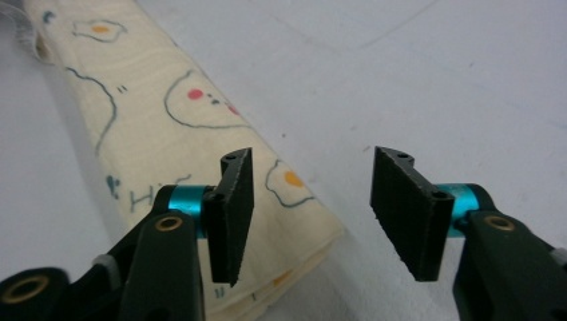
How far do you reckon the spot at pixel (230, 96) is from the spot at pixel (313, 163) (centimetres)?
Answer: Close to 7.1 cm.
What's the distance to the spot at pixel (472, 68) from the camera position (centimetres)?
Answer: It's 16.9 cm away.
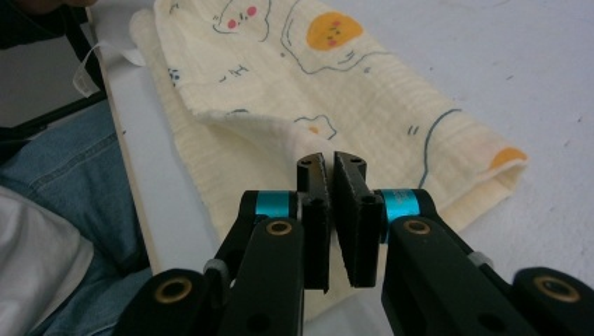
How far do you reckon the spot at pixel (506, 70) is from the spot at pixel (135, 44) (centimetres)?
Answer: Close to 29.5 cm.
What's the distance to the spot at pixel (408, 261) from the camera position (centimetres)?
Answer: It's 6.1 cm away.
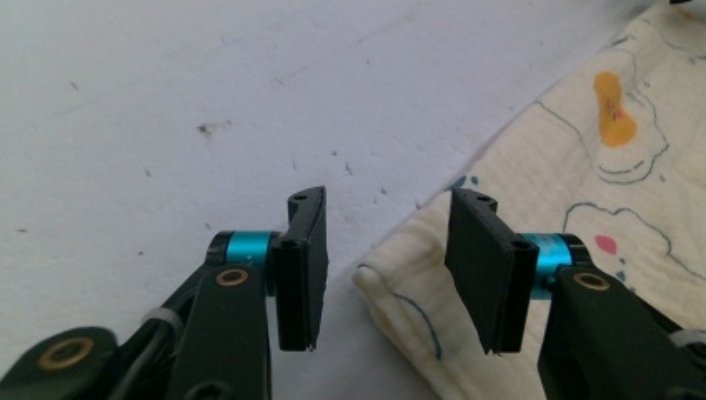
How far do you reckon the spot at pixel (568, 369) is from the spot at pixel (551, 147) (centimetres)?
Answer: Close to 11.2 cm.
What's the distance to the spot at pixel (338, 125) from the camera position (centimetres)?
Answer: It's 15.5 cm away.
